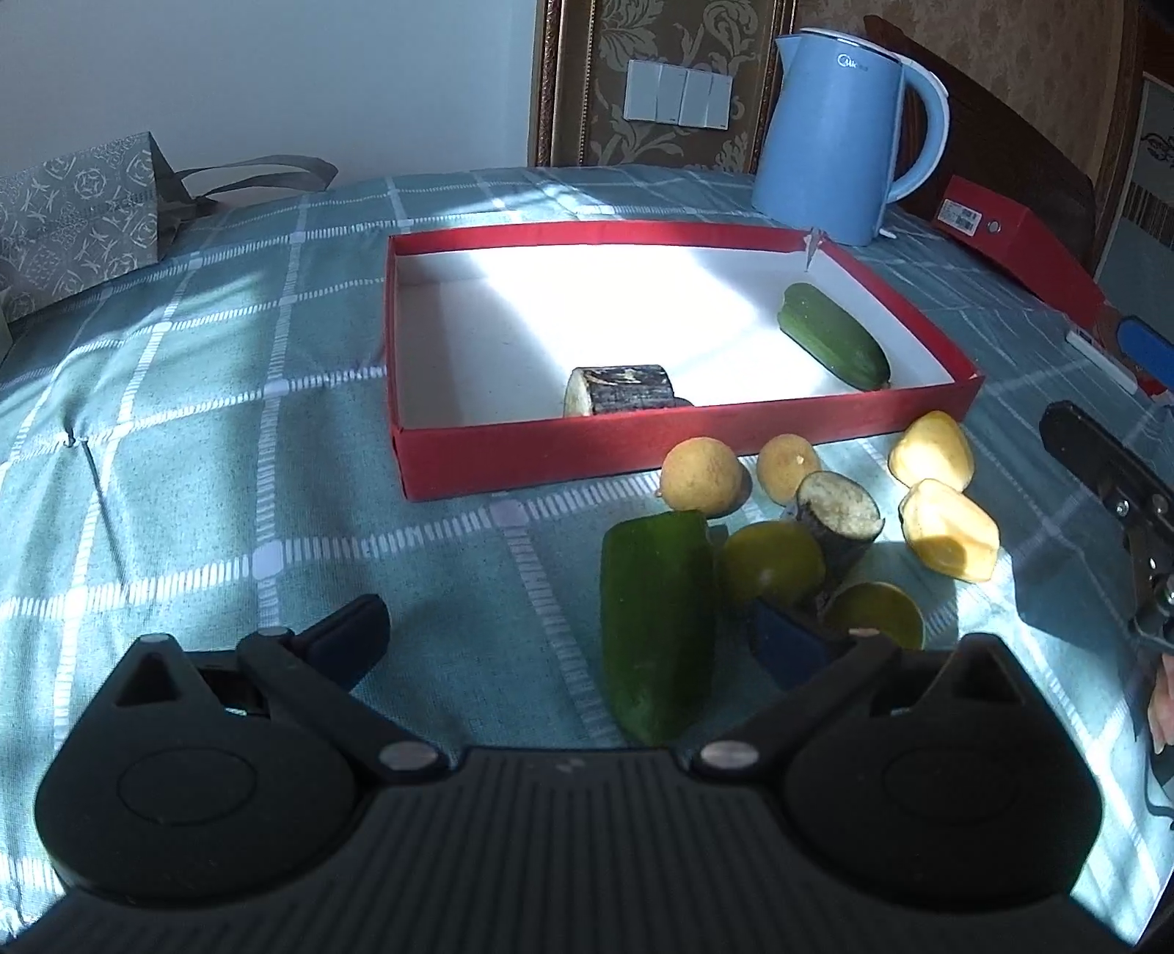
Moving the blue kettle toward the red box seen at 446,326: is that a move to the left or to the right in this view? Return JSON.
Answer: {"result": "left"}
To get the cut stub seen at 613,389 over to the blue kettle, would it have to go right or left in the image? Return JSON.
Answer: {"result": "right"}
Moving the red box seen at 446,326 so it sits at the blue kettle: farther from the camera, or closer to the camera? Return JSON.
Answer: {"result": "farther"}
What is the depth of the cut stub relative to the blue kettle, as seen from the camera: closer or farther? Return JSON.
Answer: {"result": "closer"}
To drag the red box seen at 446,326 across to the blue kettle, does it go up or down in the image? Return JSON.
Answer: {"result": "up"}
